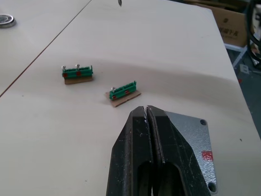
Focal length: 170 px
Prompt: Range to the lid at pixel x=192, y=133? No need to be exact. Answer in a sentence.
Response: The range from the camera to the lid at pixel x=192, y=133 is 7 inches.

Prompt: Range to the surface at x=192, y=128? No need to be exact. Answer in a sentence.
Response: The range from the camera to the surface at x=192, y=128 is 7 inches.

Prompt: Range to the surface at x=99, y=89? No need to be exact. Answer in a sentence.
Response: The range from the camera to the surface at x=99, y=89 is 11 inches.

